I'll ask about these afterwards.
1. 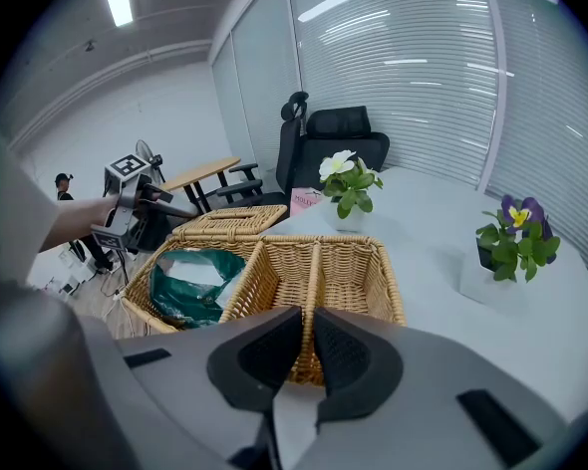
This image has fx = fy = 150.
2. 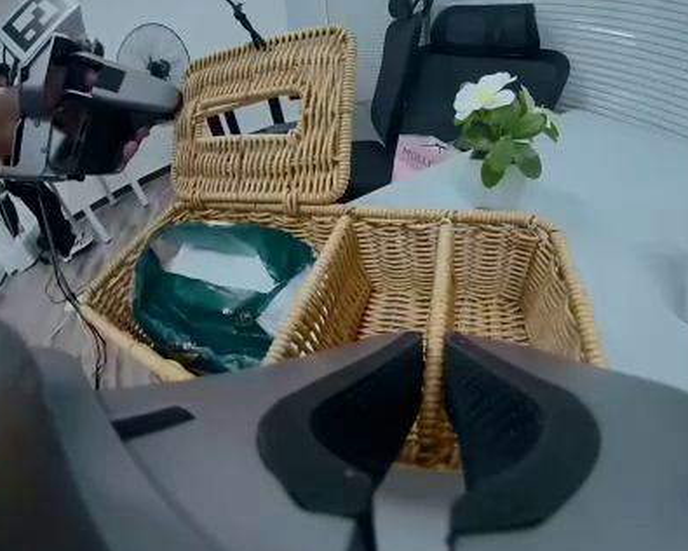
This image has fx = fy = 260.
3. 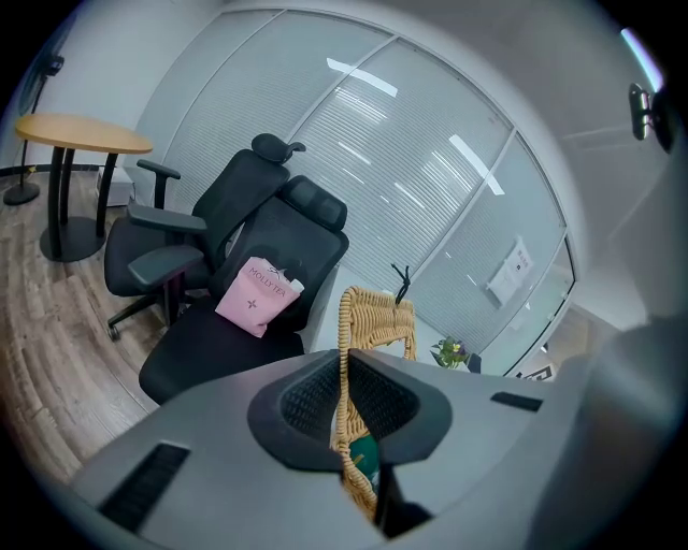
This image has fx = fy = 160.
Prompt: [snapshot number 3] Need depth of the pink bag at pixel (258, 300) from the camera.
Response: approx. 54.2 cm

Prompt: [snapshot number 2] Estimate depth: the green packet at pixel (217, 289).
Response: approx. 17.9 cm

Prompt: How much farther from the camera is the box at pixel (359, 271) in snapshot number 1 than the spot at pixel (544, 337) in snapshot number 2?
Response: 4.8 cm

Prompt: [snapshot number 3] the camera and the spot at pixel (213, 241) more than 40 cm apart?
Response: yes

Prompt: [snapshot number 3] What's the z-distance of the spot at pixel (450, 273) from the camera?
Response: approx. 94.2 cm

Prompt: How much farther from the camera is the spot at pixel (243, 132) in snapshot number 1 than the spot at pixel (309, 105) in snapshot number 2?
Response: 158.9 cm

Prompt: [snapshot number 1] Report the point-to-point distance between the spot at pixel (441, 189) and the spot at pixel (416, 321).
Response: approx. 51.2 cm

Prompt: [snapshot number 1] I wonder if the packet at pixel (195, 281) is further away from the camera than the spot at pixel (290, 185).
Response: no

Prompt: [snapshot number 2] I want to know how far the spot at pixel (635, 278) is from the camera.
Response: approx. 15.1 cm

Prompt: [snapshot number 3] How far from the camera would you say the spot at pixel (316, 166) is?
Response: approx. 79.9 cm

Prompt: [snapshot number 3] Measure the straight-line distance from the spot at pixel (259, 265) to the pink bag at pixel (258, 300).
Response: approx. 12.4 cm

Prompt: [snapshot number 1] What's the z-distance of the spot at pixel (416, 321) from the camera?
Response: approx. 14.0 cm

